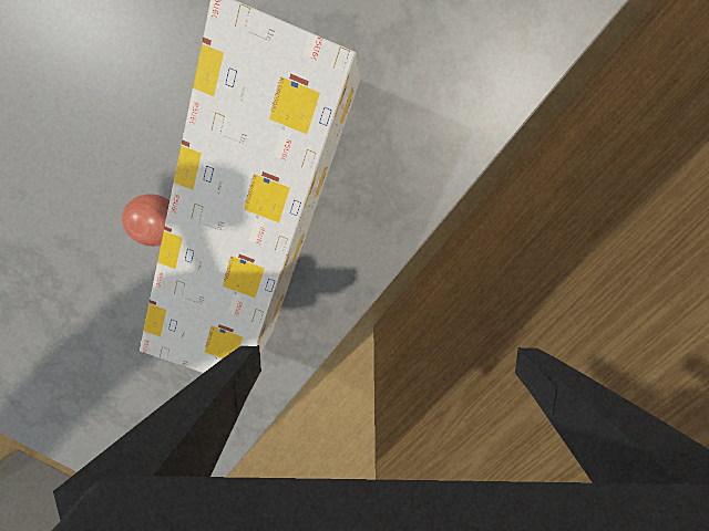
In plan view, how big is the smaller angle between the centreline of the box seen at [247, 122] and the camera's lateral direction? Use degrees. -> 69
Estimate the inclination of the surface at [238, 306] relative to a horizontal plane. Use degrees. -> 0
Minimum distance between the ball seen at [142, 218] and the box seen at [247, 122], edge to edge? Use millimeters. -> 19
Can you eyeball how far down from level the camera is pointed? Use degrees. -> 71
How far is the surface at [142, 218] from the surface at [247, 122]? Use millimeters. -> 129
